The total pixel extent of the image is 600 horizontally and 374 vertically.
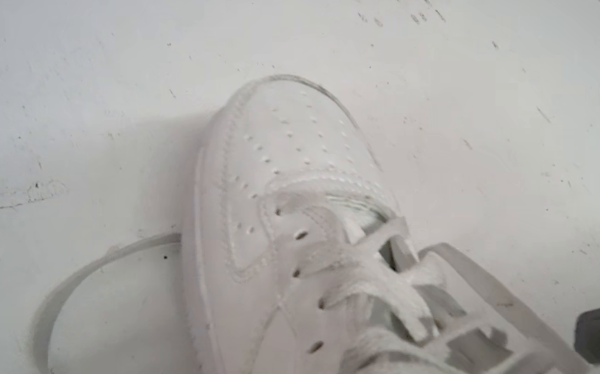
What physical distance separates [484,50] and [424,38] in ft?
0.20

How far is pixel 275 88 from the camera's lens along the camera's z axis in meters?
0.21

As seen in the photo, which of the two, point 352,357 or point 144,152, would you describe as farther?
point 144,152

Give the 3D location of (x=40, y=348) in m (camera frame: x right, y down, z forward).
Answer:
(-0.100, 0.060, 0.175)

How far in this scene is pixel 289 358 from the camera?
0.360 ft

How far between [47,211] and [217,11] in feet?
0.61

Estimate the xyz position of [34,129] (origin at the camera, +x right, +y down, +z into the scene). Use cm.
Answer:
(-12.8, -2.4, 23.7)

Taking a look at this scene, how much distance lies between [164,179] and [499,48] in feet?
1.10

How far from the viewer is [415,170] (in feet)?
1.01

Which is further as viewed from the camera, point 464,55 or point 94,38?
point 464,55

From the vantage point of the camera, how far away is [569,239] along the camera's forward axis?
0.32 metres

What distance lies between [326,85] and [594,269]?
212 mm

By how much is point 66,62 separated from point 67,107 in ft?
0.10

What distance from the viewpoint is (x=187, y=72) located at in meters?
0.30

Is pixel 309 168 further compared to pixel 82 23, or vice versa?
pixel 82 23

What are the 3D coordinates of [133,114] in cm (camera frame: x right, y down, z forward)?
(-8.8, -3.4, 26.2)

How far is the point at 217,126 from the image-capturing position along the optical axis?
19.3 centimetres

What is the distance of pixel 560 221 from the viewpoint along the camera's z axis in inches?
12.85

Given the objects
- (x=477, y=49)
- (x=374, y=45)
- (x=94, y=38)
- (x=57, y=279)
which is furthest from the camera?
(x=477, y=49)

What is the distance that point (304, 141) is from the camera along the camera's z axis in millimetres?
184

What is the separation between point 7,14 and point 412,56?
0.27 meters

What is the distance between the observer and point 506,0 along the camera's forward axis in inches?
20.11

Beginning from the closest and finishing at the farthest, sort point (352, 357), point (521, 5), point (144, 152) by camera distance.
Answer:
point (352, 357)
point (144, 152)
point (521, 5)
